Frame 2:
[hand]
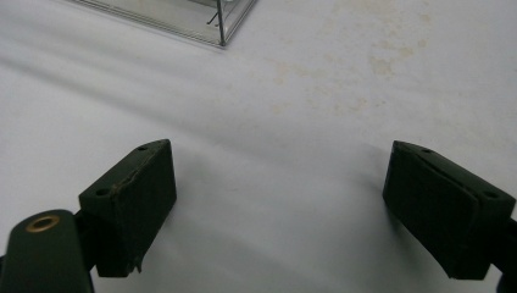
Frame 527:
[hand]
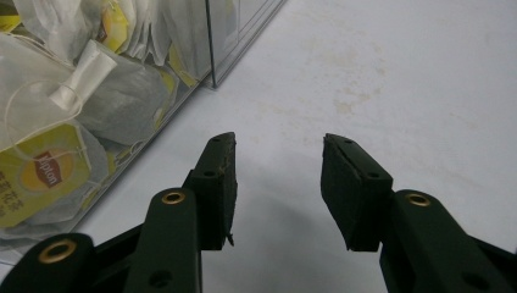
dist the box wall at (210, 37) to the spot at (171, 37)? about 2.0 centimetres
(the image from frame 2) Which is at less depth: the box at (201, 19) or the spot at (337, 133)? the spot at (337, 133)
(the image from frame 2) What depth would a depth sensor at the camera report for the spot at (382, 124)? about 11.7 centimetres
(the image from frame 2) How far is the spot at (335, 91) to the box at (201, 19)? about 8.5 centimetres
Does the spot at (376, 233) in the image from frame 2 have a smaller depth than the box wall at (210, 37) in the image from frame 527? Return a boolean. true
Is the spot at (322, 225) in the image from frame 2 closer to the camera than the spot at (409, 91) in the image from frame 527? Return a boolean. true
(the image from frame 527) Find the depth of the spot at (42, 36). about 8.9 centimetres
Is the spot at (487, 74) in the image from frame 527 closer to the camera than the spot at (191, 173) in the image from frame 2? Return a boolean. false
